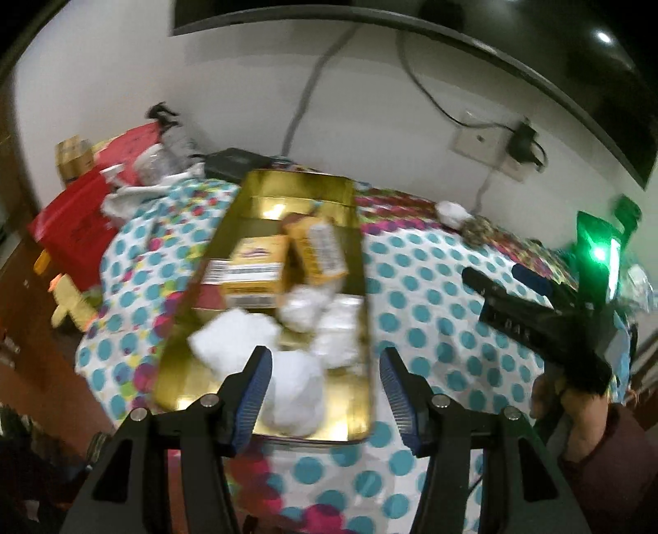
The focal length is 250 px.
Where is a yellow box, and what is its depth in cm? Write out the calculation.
Position in the image: (311, 234)
Endpoints: (299, 257), (337, 241)
Size in the image = √((337 − 299)² + (257 − 241)²) = 41 px
Actual size ≈ 3.5 cm
Depth = focal length × actual size / size in the image = 250 × 3.5 / 41 = 21.3 cm
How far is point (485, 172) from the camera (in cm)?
37.9
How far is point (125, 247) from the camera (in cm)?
28.6
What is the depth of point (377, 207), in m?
0.403
